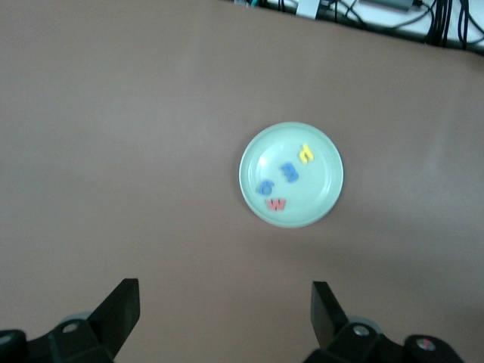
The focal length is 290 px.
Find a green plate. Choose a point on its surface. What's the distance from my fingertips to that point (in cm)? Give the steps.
Where the fingertips would meet: at (226, 295), depth ~ 16.4 cm
Green plate: at (291, 165), depth ~ 58.2 cm
Ahead = object depth - fingertip depth = 58.2 - 16.4 = 41.8 cm
Right of the fingertips ~ 10.4 cm
Down from the fingertips ~ -9.9 cm
Straight-line distance = sqrt(ahead**2 + right**2 + down**2) = sqrt(41.8**2 + 10.4**2 + (-9.9)**2) = 44.2 cm
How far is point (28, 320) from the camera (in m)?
0.64
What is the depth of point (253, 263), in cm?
60.5
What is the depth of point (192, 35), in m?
0.59
